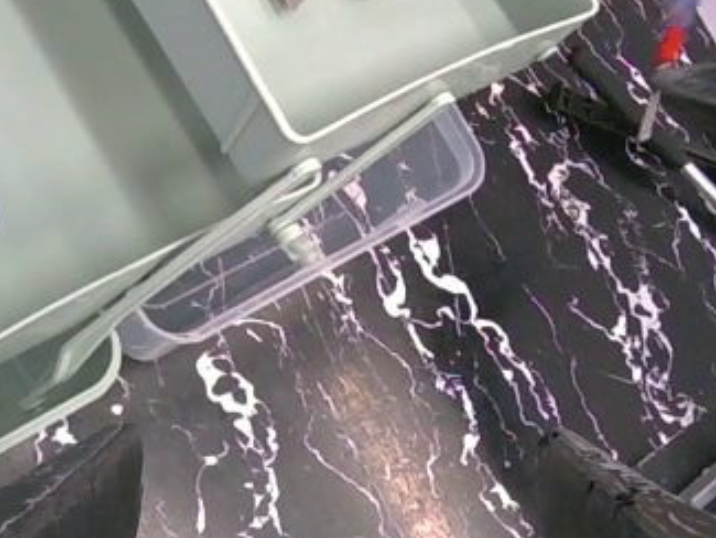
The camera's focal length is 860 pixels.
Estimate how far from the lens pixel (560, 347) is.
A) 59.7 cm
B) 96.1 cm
A)
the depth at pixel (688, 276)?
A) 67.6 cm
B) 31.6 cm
A)
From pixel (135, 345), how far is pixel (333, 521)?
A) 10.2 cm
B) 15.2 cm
B)
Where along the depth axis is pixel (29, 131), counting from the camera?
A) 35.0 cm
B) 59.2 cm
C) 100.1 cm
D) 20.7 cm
A)
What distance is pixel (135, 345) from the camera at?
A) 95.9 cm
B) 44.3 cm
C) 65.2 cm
B)
